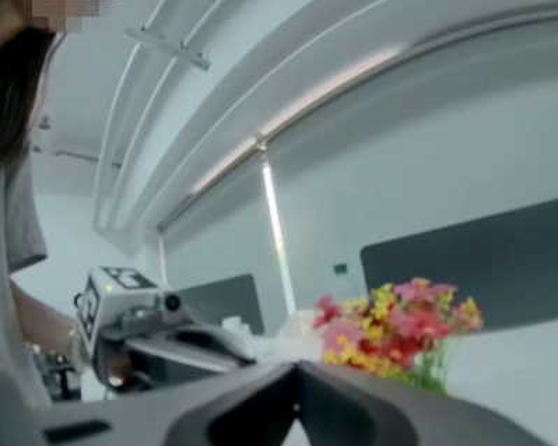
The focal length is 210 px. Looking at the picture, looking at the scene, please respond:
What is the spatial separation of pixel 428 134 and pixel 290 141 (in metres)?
0.701

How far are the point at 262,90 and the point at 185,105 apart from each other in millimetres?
553

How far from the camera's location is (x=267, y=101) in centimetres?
110.5

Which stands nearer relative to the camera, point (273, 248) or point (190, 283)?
point (273, 248)

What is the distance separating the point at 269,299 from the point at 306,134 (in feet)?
3.114

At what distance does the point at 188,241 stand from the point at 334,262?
153.9cm

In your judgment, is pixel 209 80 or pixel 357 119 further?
pixel 209 80

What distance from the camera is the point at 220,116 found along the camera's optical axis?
52.54 inches

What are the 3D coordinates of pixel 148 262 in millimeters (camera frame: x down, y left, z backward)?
(433, 1603, -2354)

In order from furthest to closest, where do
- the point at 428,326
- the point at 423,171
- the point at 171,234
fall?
the point at 171,234, the point at 423,171, the point at 428,326

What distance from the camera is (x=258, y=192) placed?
1323mm

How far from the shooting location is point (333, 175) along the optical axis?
0.968 m

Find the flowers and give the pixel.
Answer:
(396, 326)

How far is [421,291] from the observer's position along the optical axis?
151mm

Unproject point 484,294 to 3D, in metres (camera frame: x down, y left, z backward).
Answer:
(0.134, -0.438, -0.315)

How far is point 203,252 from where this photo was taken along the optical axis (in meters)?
1.748

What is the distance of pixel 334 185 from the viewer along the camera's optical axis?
3.151 feet

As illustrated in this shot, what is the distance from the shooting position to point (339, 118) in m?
0.968
